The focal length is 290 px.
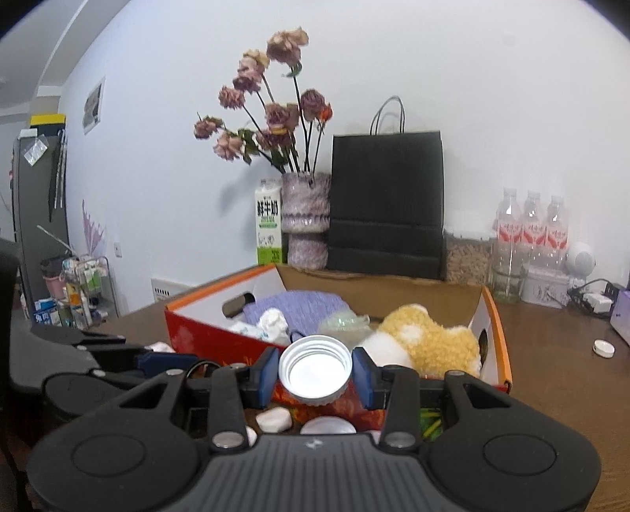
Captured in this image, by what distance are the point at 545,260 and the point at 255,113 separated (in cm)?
90.2

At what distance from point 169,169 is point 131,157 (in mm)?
385

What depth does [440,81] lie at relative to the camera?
0.547 metres

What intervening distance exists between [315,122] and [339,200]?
0.222 metres

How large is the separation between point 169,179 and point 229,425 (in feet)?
4.140

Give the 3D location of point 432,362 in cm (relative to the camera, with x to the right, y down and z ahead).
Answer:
(9.9, 6.6, 23.0)

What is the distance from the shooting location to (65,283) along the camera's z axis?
60.33 inches

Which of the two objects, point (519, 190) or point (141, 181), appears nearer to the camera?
point (519, 190)

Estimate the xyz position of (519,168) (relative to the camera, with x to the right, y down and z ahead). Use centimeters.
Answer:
(47.7, -27.3, 52.5)

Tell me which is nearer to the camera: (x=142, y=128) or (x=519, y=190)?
(x=519, y=190)

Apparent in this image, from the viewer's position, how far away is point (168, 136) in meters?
1.016

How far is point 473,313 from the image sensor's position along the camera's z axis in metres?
0.365

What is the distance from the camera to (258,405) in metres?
0.094

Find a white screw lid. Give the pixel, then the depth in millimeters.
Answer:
(315, 370), 148 millimeters

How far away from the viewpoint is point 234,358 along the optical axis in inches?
9.93

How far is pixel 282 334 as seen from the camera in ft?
1.121

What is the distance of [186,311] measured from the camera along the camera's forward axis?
0.316 metres
